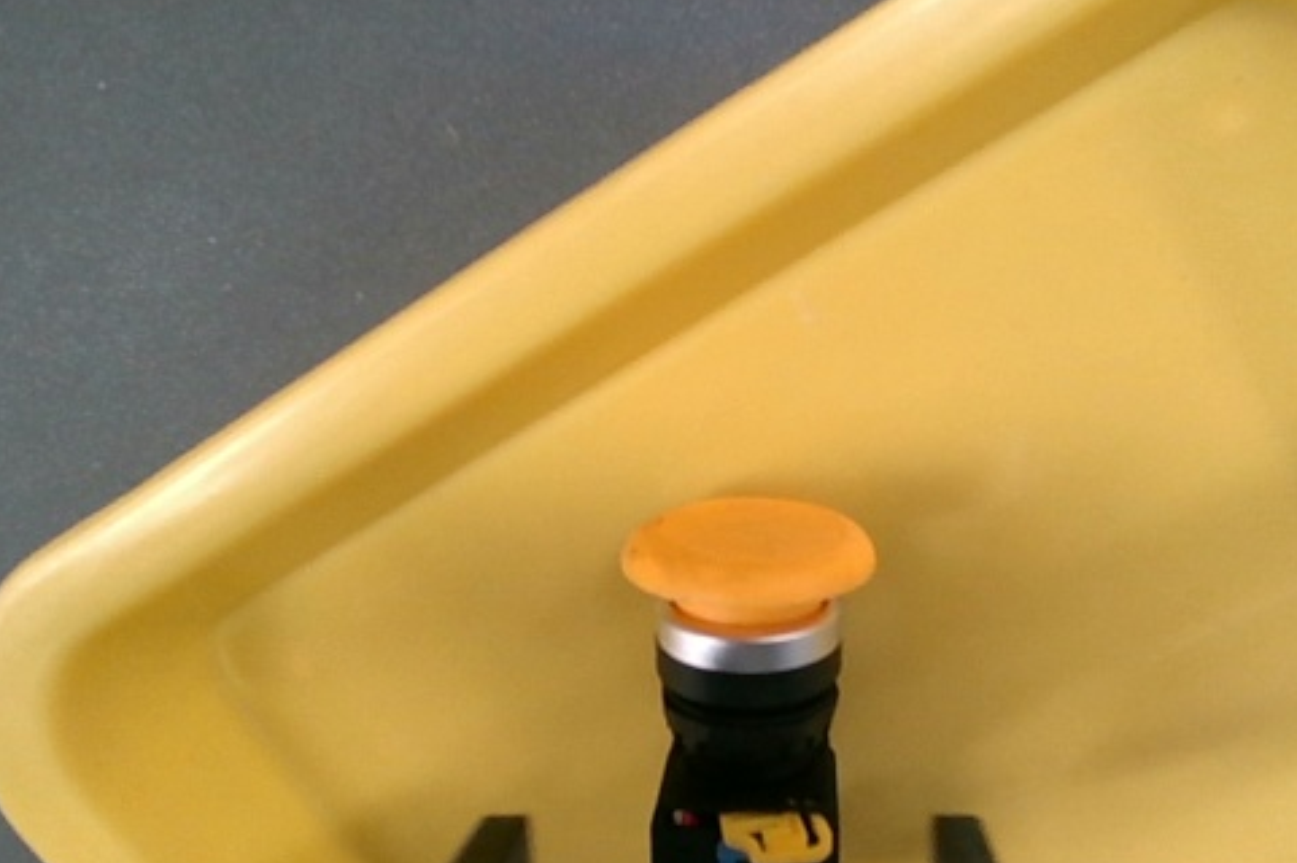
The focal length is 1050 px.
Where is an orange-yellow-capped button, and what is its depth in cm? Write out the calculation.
Position in the image: (742, 562)
Edges: (624, 563), (875, 563)
Span in pixels = 875 − 624 = 251 px
Real span ≈ 3.7 cm
Depth = focal length × real span ÷ span in pixels = 1050 × 3.7 ÷ 251 = 15.5 cm
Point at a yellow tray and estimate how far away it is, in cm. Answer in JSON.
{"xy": [1174, 271], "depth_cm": 16.8}
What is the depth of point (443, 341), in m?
0.15
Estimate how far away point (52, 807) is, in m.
0.17
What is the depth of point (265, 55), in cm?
16.7
